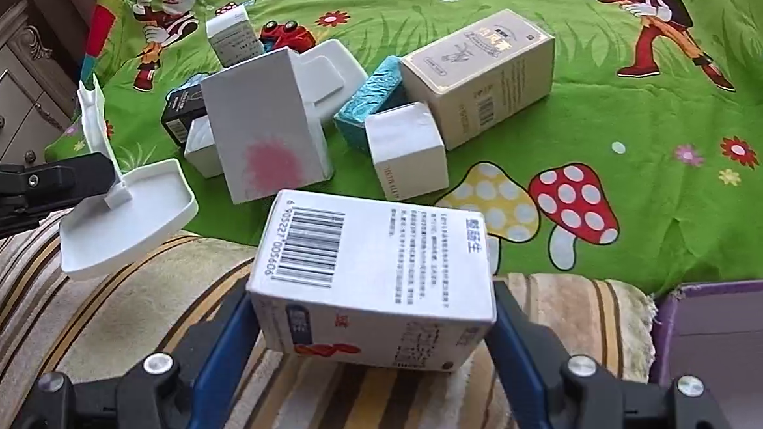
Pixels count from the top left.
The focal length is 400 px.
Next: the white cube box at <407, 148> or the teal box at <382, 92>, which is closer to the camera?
The white cube box is in front.
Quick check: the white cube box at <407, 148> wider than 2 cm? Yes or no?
yes
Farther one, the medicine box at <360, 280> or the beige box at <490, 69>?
The beige box is farther.
